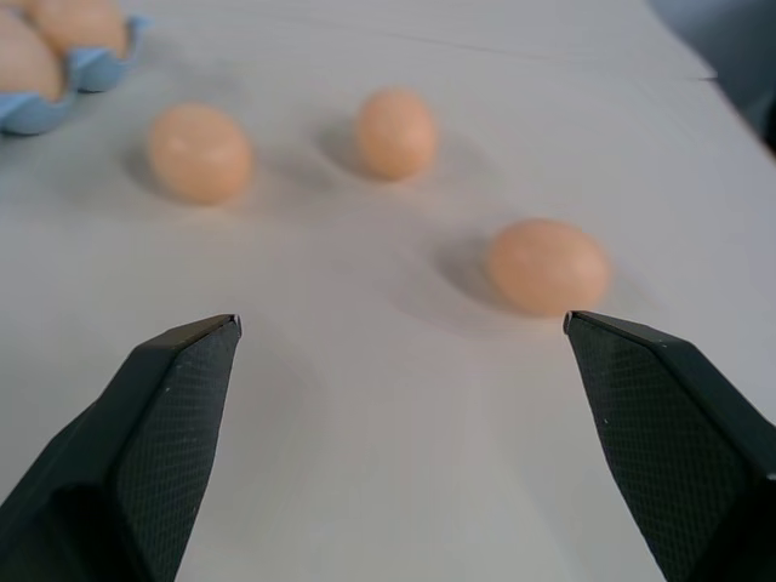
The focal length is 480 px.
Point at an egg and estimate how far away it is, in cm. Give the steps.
Position in the image: (397, 138)
Edges: (382, 91), (410, 175)
Apparent size = sqrt((410 - 382)**2 + (175 - 91)**2) = 89 px
True size ~ 4.3 cm
Distance from the camera = focal length * true size / apparent size = 480 * 4.3 / 89 = 23.2 cm
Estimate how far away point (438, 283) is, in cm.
21.4
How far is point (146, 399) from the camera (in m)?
0.06
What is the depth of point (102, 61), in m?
0.24
